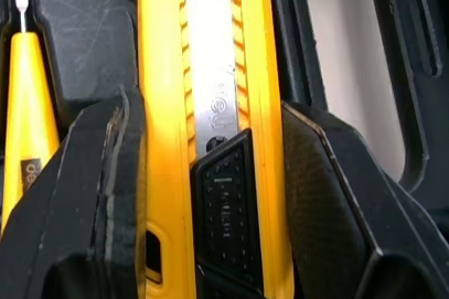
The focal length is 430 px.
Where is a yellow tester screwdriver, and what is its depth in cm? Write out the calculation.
Position in the image: (31, 129)
Edges: (8, 105), (52, 107)
Size in the image = sqrt((52 - 8)**2 + (107 - 105)**2) = 44 px
Actual size ~ 1.0 cm
Depth = focal length * actual size / size in the image = 430 * 1.0 / 44 = 9.8 cm
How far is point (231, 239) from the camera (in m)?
0.088
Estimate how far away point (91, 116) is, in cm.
8.5
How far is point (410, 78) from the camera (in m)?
0.119
